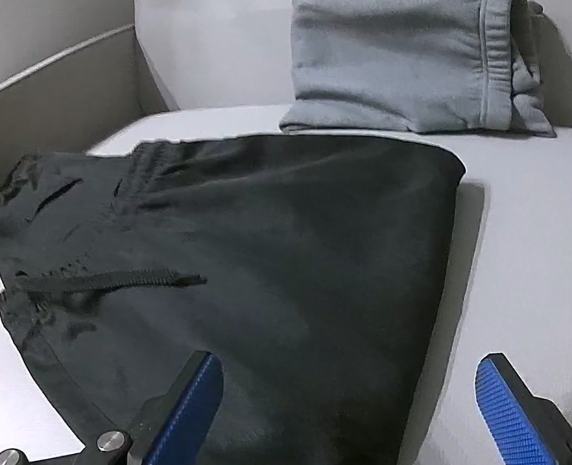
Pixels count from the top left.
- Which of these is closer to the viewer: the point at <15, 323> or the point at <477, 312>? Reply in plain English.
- Of the point at <15, 323> and the point at <477, 312>, the camera is closer to the point at <477, 312>.
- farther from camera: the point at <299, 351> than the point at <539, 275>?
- No.
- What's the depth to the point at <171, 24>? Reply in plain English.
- The z-distance from the camera to the point at <171, 24> is 0.652 m.
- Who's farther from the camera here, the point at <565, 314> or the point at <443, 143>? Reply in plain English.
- Out of the point at <565, 314> and the point at <443, 143>, the one further from the camera is the point at <443, 143>.
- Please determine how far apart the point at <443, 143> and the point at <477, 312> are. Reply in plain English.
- From the point at <443, 143> to the point at <477, 312> it is 0.230 m.
